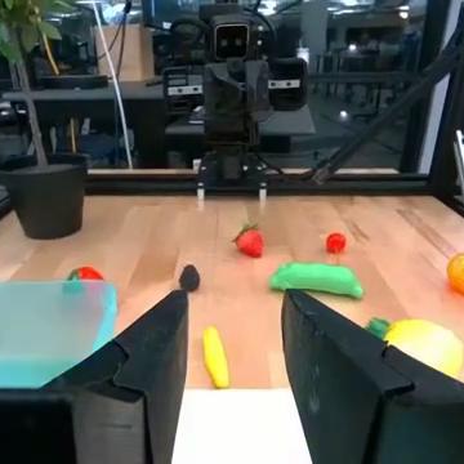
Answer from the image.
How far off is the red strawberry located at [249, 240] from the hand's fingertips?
roughly 415 mm
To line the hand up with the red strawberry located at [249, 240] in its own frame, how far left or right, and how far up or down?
50 mm right, then 127 mm down
